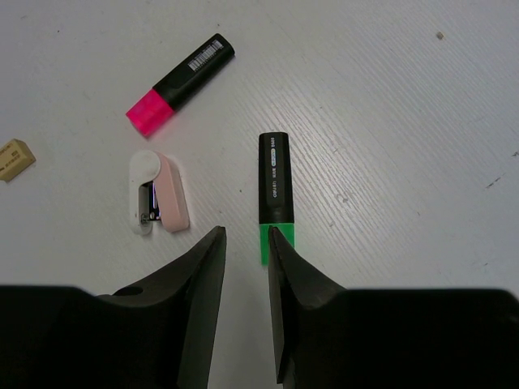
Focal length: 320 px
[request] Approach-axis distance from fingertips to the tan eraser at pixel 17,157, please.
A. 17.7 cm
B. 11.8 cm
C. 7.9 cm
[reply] B. 11.8 cm
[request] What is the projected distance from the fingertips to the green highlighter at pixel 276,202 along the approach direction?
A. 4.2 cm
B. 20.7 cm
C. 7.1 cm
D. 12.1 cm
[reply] C. 7.1 cm
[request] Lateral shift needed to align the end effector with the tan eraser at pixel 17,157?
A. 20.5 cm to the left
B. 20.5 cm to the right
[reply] A. 20.5 cm to the left
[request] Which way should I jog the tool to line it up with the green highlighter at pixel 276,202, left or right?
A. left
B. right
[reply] B. right
